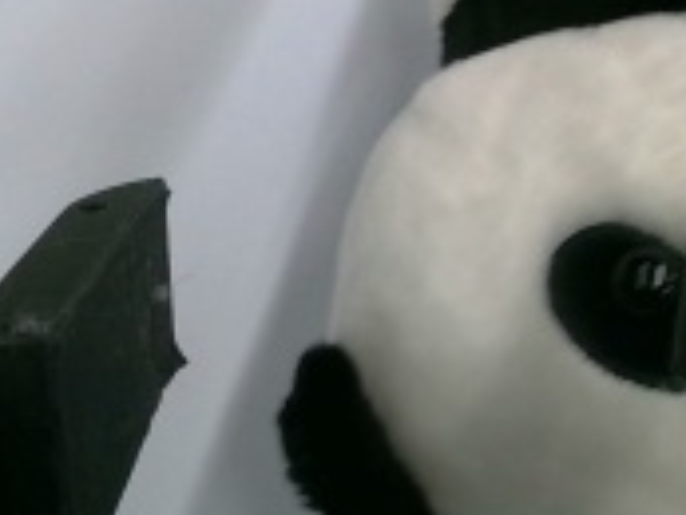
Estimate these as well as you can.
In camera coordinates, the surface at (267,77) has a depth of 25.8cm.
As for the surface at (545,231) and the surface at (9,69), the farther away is the surface at (9,69).
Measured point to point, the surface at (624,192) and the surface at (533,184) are 1.4cm apart.
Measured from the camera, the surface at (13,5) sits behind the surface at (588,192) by 13.1cm.
